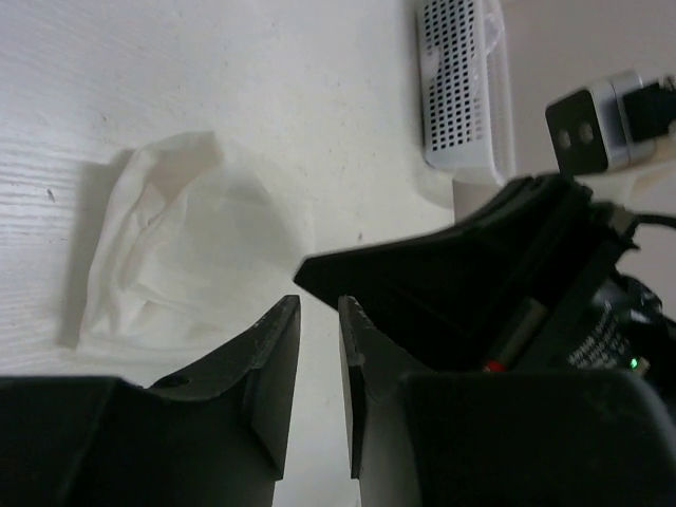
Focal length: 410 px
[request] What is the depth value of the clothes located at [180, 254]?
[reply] 24.8 cm
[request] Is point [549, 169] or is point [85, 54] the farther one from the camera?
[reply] point [549, 169]
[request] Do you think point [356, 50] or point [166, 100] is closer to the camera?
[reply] point [166, 100]
